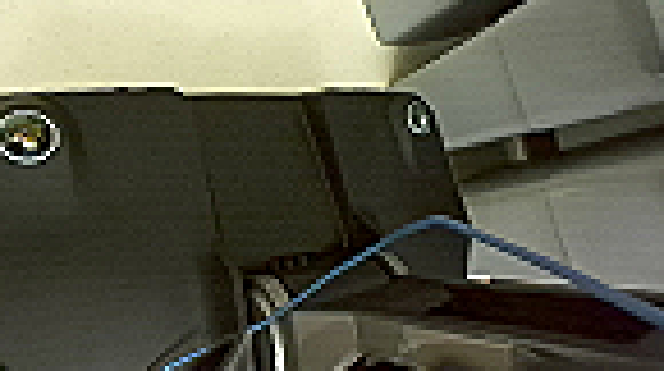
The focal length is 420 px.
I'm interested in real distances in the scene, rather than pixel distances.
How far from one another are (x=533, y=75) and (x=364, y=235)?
420mm

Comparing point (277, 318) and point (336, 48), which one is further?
point (336, 48)

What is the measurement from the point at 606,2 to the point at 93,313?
0.789 m

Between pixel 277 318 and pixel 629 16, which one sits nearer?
pixel 277 318

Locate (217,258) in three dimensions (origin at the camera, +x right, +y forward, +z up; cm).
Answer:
(-12.7, 45.8, -8.1)

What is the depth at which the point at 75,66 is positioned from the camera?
0.685 m

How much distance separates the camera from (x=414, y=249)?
24.43 inches

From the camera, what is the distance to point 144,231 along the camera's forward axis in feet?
1.431

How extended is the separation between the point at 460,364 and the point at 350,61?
856 mm

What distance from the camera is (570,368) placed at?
0.615 feet

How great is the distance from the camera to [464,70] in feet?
2.718

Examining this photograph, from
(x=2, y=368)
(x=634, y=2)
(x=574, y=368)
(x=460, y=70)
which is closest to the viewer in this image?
(x=574, y=368)

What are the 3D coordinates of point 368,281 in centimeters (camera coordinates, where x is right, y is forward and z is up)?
(3.8, 44.3, -10.1)

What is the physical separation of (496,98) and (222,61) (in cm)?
53.8

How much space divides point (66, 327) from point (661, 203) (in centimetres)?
82.1

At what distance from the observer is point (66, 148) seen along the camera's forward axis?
41.6cm

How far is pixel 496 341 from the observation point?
228 mm

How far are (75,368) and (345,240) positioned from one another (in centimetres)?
34.0

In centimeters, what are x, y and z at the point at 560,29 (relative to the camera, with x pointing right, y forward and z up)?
(37.0, 68.5, 25.3)

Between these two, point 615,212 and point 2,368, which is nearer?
point 2,368

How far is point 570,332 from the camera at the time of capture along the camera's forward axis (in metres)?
0.236

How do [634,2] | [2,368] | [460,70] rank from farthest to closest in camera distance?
[460,70] > [634,2] > [2,368]

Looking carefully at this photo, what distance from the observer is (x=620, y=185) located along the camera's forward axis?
0.712 m
